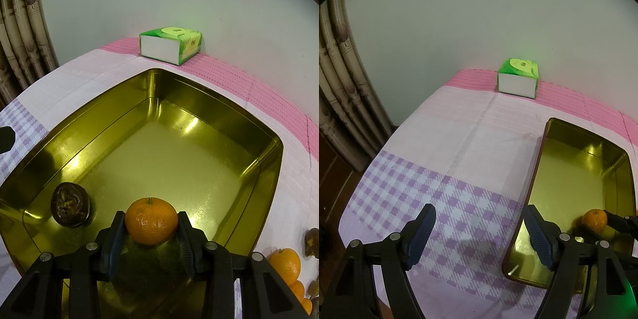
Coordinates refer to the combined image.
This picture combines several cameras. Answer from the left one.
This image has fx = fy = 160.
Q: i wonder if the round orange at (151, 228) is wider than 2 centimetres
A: yes
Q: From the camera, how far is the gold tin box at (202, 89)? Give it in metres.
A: The gold tin box at (202, 89) sits about 0.150 metres away.
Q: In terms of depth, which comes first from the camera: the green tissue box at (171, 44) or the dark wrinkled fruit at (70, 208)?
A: That's the dark wrinkled fruit.
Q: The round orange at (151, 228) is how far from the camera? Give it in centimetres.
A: Maybe 9.7 centimetres.
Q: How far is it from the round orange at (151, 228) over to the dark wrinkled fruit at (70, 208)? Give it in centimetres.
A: Roughly 6.8 centimetres in a straight line.
